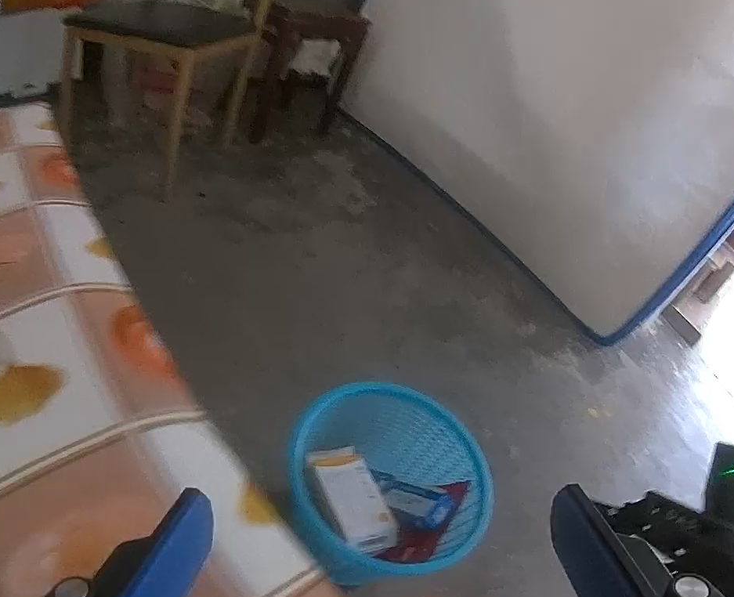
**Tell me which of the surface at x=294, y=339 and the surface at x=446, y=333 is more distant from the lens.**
surface at x=446, y=333

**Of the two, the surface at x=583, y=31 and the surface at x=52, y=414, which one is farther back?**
surface at x=583, y=31

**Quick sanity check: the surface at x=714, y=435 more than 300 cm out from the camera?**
nope

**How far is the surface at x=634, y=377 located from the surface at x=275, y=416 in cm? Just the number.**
104.4

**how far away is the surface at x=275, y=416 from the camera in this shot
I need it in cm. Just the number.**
78.0

